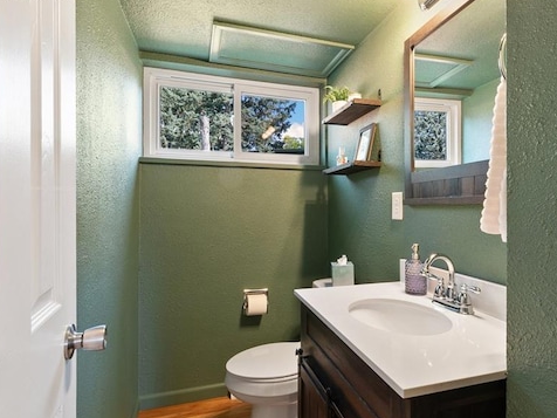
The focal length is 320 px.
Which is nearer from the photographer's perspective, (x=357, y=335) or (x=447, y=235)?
(x=357, y=335)

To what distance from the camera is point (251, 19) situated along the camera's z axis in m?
1.64

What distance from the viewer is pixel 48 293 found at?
0.63m

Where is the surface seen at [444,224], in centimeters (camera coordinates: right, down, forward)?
(64, 6, 117)

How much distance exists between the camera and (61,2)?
67 cm

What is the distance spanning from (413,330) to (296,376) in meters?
0.69

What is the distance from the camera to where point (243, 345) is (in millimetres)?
2195

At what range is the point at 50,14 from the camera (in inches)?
24.6

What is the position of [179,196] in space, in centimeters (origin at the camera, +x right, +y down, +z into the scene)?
(-62, -8, 213)

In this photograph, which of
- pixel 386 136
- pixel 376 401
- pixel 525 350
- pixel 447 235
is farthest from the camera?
pixel 386 136

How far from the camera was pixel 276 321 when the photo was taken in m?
2.23

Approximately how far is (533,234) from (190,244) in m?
1.89

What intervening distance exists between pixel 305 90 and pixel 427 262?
1.66 meters

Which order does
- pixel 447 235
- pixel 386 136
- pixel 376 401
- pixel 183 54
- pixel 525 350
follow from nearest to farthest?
pixel 525 350 < pixel 376 401 < pixel 447 235 < pixel 386 136 < pixel 183 54

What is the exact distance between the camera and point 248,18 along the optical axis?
64.2 inches

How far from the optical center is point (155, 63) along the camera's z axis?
2.10 metres

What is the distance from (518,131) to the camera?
58 centimetres

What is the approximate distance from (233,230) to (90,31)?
132 cm

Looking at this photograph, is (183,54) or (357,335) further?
(183,54)

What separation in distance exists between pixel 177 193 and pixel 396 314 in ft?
5.00

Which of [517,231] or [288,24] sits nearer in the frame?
[517,231]

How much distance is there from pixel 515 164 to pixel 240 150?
1.86 metres

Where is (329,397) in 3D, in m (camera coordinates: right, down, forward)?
(0.15, 0.56, 0.95)
